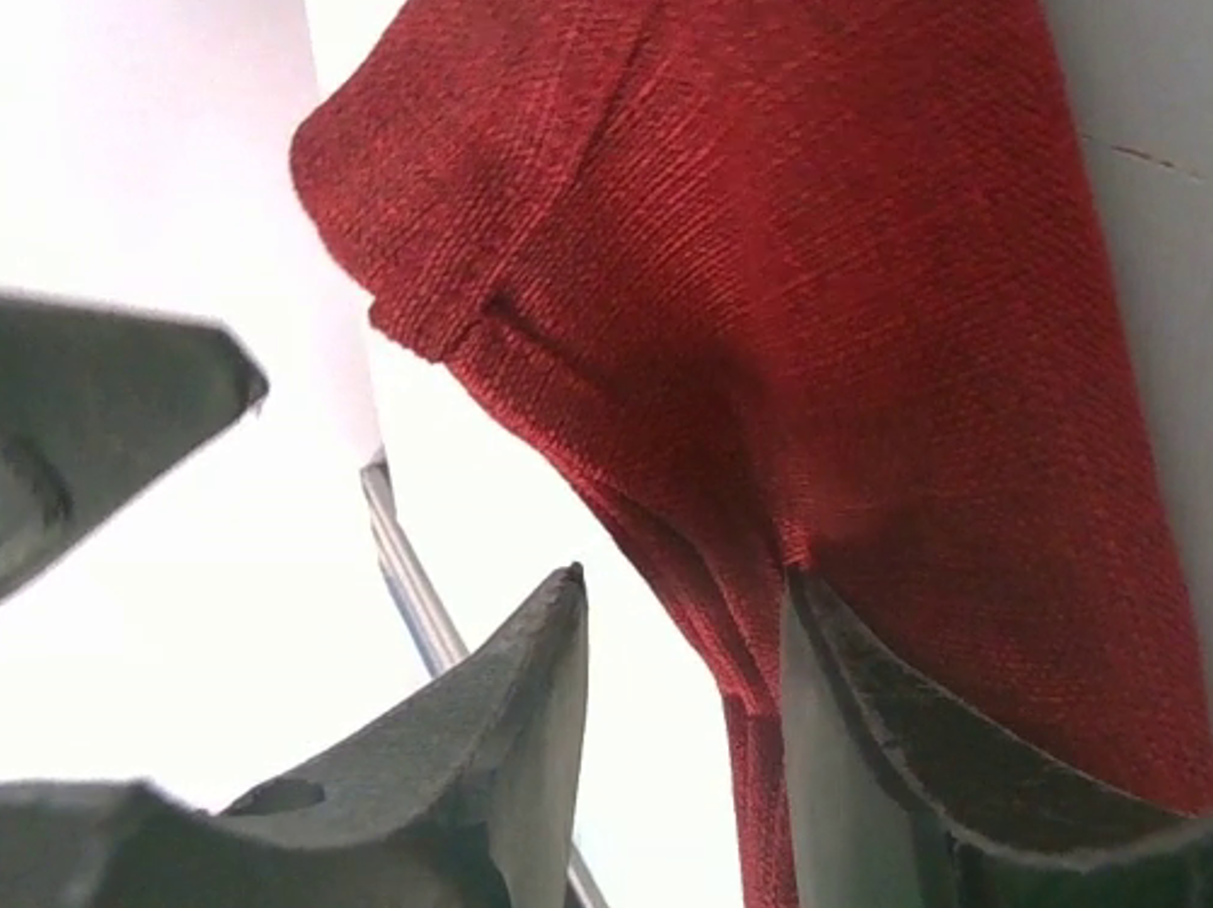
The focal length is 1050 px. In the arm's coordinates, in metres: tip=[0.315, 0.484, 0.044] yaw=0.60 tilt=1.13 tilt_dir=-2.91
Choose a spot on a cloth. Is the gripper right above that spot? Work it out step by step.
Cloth: at (688, 168)
Spot straight below the gripper: (840, 538)
Offset right in the picture ≈ 0.010 m, after correcting for the viewing angle (in raw pixels, the point is left of the landing spot)
Offset up in the picture ≈ 0.063 m
Picture right, in the arm's axes = (cos(yaw), sin(yaw)) = (cos(0.60), sin(0.60)) = (0.825, 0.565)
Picture up, in the arm's axes = (-sin(yaw), cos(yaw)) = (-0.565, 0.825)
Move = offset right × picture right + offset up × picture up = 0.010 × (0.825, 0.565) + 0.063 × (-0.565, 0.825) = (-0.027, 0.058) m
Target = tip + move = (0.315, 0.484) + (-0.027, 0.058) = (0.288, 0.542) m
Length of the move = √((-0.027)² + 0.058²) = 0.064 m
Lined up (within 0.02 m)? 0.064 ≥ 0.02, so no
